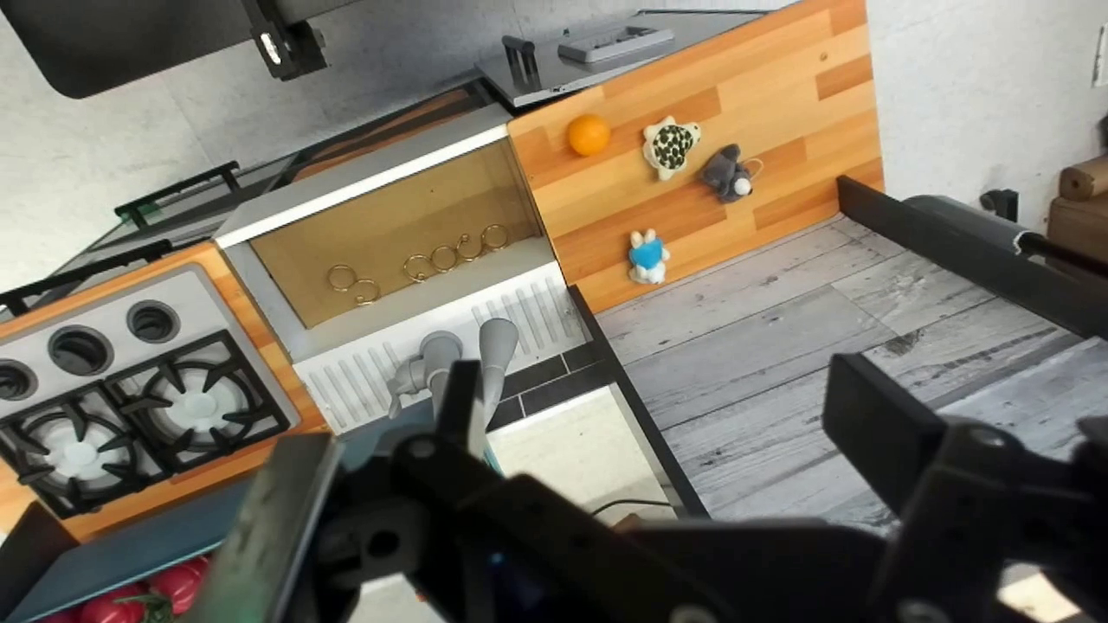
need width of the turtle plush at (x=671, y=137)
Tell me briefly. I'd say 6.9 centimetres.
Camera distance of the orange ball? Tell me briefly. Roughly 67.8 centimetres.
From this vantage point, how far off is the turtle plush at (x=671, y=137)? Tell me briefly. It's roughly 71.4 centimetres from the lens.
